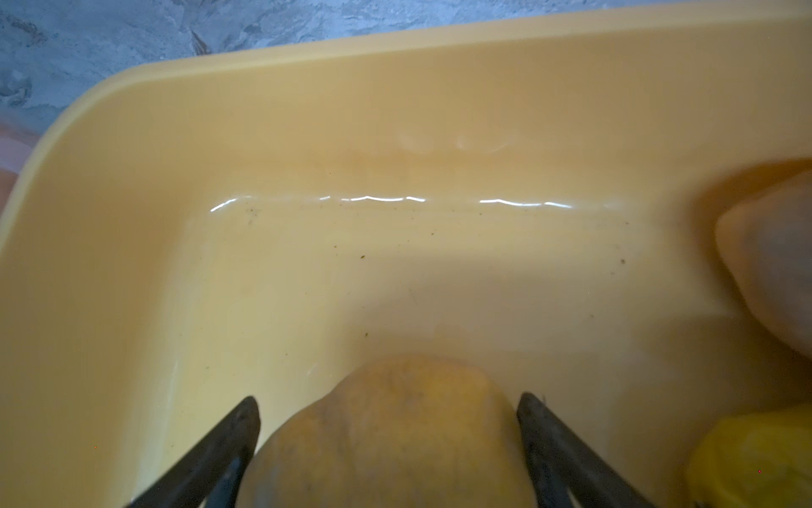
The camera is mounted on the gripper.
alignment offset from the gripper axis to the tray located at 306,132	Left by 3.8 cm / up by 7.5 cm
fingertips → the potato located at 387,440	2.4 cm
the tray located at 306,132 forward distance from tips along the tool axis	7.1 cm
